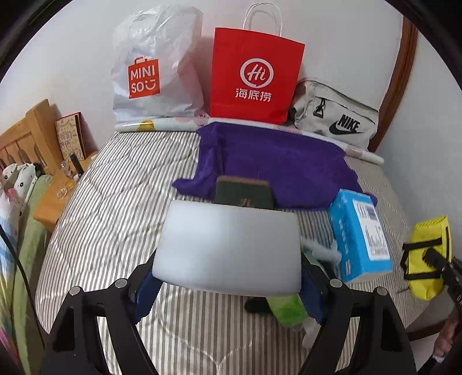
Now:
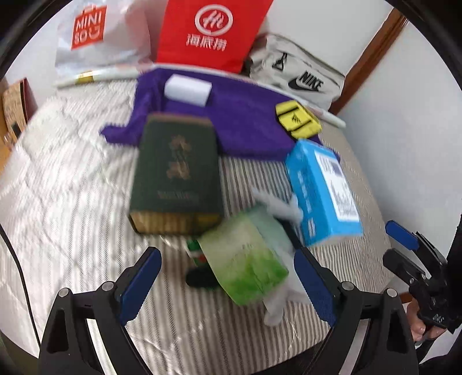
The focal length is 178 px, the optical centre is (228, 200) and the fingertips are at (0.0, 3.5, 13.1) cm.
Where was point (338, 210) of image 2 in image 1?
[370, 251]
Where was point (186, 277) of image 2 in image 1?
[245, 304]
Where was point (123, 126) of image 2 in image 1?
[190, 178]
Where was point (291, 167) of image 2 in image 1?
[334, 215]
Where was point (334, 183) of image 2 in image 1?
[368, 227]
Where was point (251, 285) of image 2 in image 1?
[295, 311]
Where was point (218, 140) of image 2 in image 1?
[273, 193]
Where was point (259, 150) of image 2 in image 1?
[307, 201]
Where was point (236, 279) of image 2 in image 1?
[284, 306]
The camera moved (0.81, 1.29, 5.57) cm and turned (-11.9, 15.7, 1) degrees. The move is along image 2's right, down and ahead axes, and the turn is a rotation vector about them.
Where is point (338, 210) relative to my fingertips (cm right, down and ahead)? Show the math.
Match in image 1: (370, 251)
Lens distortion: too large to triangulate
Estimated depth ≈ 20.0 cm
Right of the camera ≈ 14.4 cm
Down from the camera ≈ 1.3 cm
Offset = (right, down, depth) − fingertips = (14.4, 1.3, 20.0) − (0.0, 3.5, 13.1) = (14.4, -2.2, 6.9) cm
Between the fingers? no
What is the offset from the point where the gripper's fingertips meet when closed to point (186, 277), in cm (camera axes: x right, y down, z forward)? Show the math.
Match in image 1: (245, 304)
Lens distortion: too large to triangulate
Estimated depth ≈ 15.7 cm
Right of the camera ≈ -4.0 cm
Down from the camera ≈ 7.4 cm
Offset = (right, down, depth) − fingertips = (-4.0, 7.4, 15.7) − (0.0, 3.5, 13.1) = (-4.0, 3.9, 2.6) cm
Between the fingers? no
